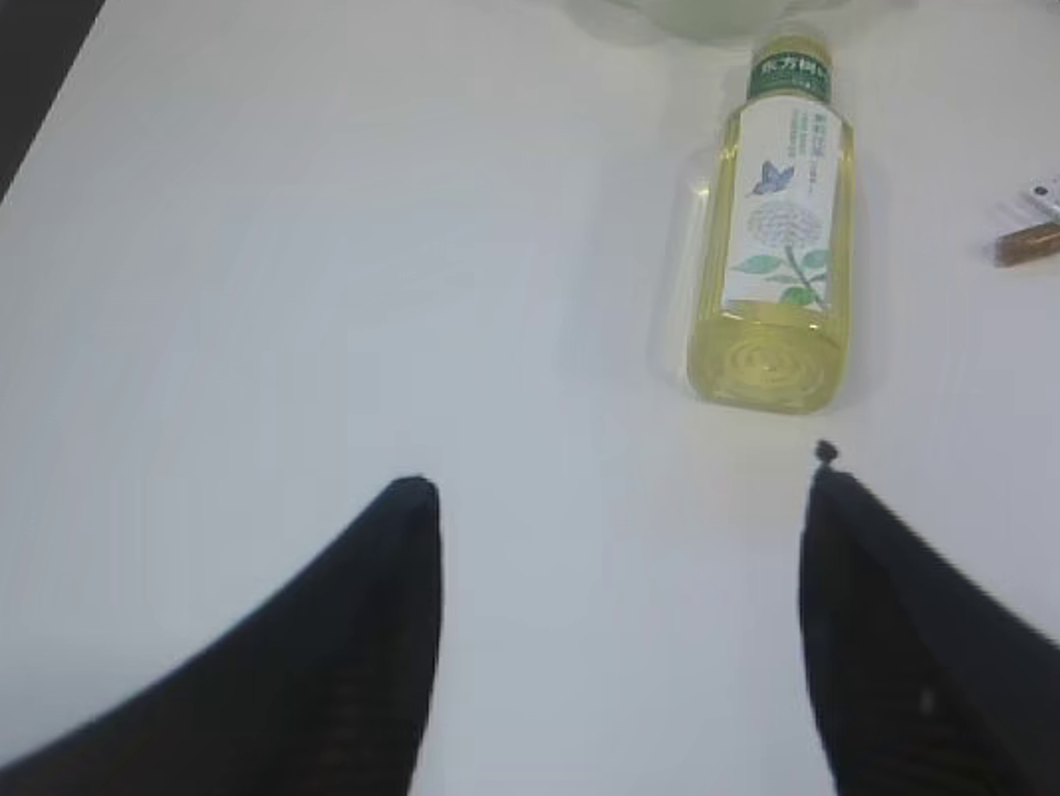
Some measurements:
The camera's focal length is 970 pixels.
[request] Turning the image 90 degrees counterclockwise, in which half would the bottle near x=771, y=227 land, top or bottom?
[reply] top
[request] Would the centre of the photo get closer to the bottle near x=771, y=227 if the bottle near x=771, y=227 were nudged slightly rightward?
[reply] no
